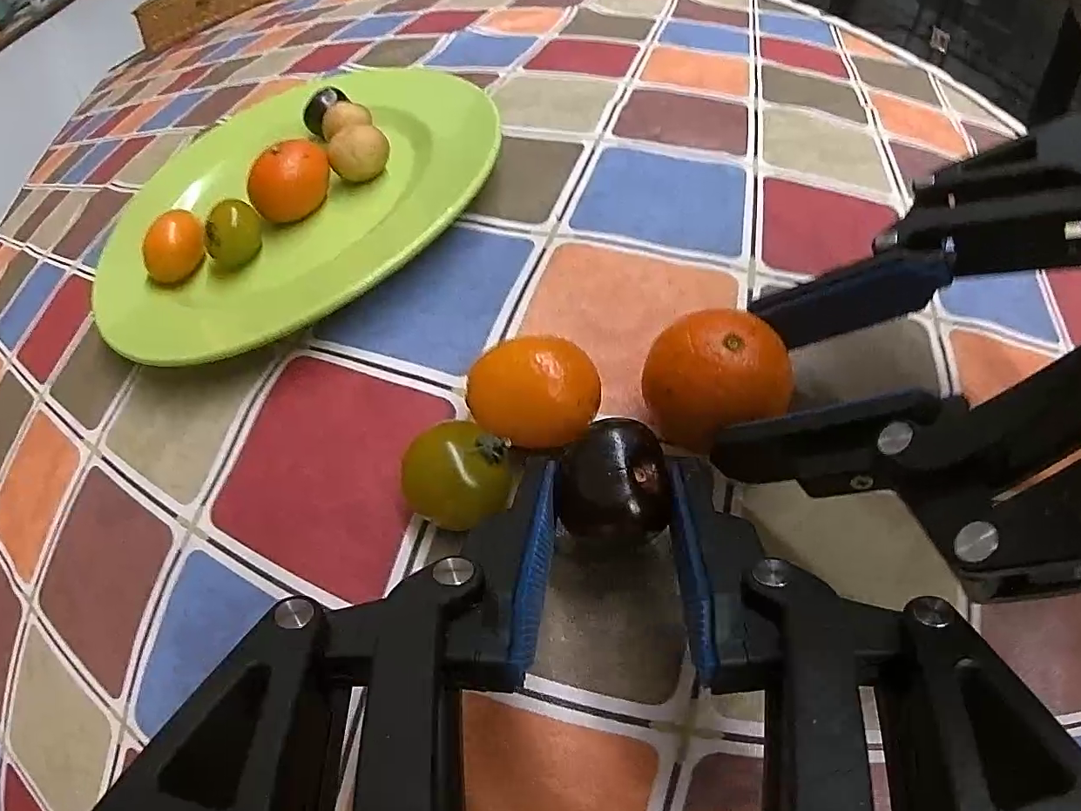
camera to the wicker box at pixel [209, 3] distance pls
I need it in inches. 20.9 in
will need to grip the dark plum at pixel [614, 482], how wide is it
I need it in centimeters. 2.5 cm
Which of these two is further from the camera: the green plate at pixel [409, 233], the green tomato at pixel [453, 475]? the green plate
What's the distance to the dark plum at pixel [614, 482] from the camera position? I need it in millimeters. 111 mm
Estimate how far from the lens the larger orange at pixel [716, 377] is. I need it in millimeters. 124 mm
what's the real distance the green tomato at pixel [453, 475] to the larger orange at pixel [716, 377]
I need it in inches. 2.6 in
